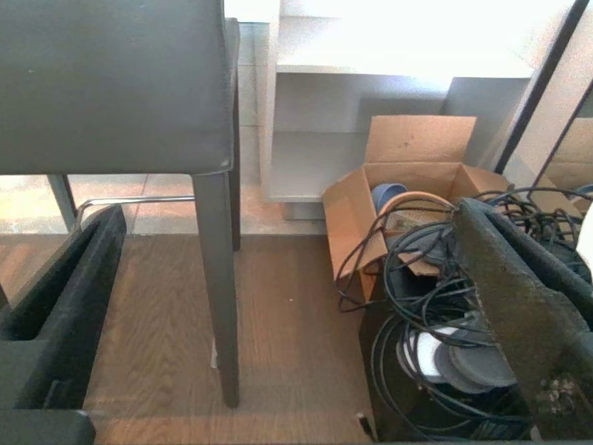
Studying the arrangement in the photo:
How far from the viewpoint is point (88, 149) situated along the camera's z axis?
0.401 metres

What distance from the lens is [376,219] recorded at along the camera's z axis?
85.4 centimetres

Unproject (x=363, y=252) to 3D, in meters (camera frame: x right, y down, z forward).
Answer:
(0.130, 0.059, 0.826)

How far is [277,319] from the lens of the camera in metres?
0.939

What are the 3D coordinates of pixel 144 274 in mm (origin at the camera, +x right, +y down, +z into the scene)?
(-371, 128, 996)

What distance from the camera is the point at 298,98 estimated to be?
129.4cm

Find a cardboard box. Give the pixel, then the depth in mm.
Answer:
(408, 168), 1029 mm

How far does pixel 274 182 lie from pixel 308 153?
17.2cm

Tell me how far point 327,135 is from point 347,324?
0.636m

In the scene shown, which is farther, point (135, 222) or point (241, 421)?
point (135, 222)

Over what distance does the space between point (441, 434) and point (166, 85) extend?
22.46 inches

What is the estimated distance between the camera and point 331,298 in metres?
0.996

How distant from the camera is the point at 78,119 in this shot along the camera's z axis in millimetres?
379

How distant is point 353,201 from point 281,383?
0.417m

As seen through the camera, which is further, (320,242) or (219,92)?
(320,242)

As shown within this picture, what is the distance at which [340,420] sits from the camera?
78.5 centimetres

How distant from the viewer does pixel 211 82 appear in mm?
374

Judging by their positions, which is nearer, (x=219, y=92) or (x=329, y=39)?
(x=219, y=92)
